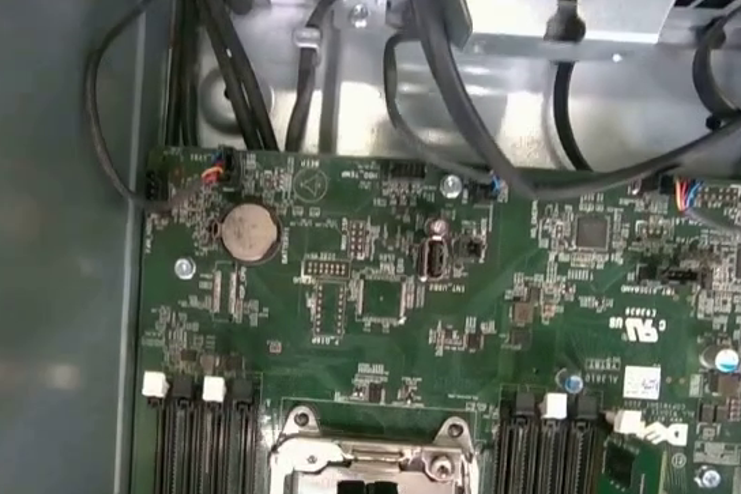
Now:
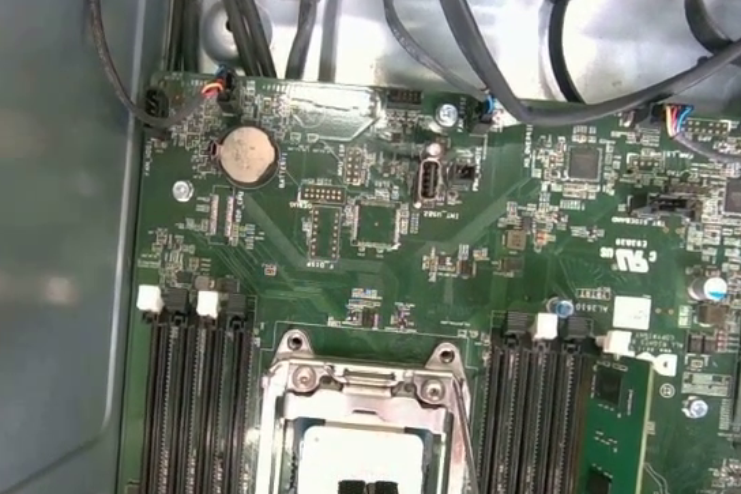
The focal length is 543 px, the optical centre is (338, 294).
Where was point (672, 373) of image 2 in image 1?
[683, 442]
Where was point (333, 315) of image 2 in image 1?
[339, 390]
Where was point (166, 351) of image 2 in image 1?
[173, 431]
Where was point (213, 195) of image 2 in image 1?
[215, 271]
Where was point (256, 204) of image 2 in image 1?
[259, 280]
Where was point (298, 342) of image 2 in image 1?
[305, 417]
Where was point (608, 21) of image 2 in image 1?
[614, 81]
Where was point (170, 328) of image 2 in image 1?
[176, 412]
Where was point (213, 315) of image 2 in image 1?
[218, 399]
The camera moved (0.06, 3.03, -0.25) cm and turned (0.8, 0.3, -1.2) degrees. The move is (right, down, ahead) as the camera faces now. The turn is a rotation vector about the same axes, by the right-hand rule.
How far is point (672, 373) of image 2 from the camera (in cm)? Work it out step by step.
In image 1: (683, 442)
Lens distortion: small
Corrected for the turn = (683, 442) rotated by (-0.8, -0.3, 1.2) degrees = (677, 457)
Shift in y = 457 - 373 = 84 px
Pixels from centre = 457 - 294 = 163 px
Depth = (focal length * move down - pixels from centre * move ahead) / shift = (543 * 3.03 - 163 * (-0.25)) / 84 = (1645.29 - (-40.75)) / 84 = 1686.04 / 84 = 20.1 cm
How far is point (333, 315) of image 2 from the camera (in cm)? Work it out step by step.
In image 1: (339, 390)
Lens distortion: small
Corrected for the turn = (339, 390) rotated by (-0.8, -0.3, 1.2) degrees = (334, 398)
Shift in y = 398 - 315 = 83 px
Pixels from centre = 398 - 294 = 104 px
Depth = (focal length * move down - pixels from centre * move ahead) / shift = (543 * 3.03 - 104 * (-0.25)) / 83 = (1645.29 - (-26)) / 83 = 1671.29 / 83 = 20.1 cm
